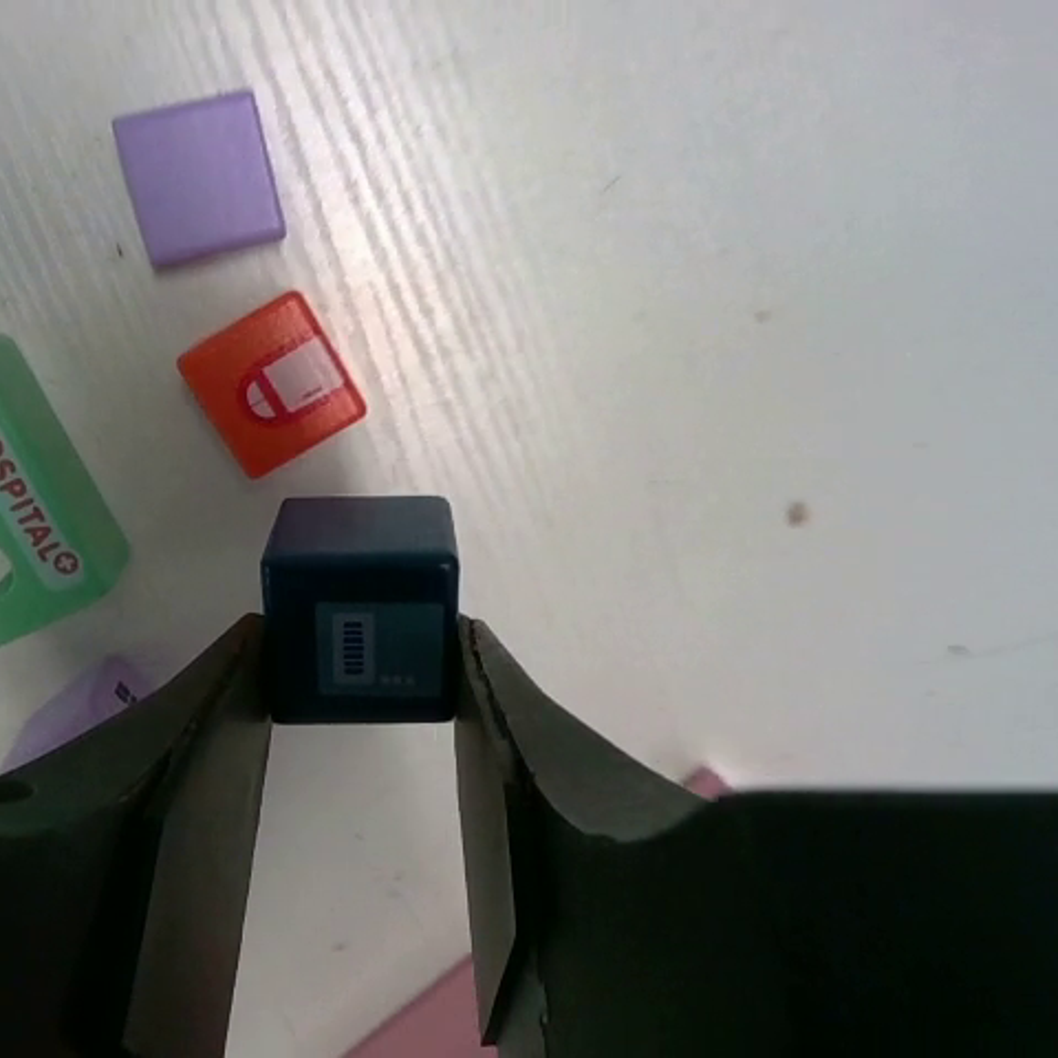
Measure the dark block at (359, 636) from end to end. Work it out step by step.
True span ≈ 3.9 cm
Edge pixels: (359, 497), (359, 721)
Span in pixels = 721 - 497 = 224 px
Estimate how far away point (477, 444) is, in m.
0.220
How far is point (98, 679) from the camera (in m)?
0.205
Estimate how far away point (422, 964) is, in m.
0.261
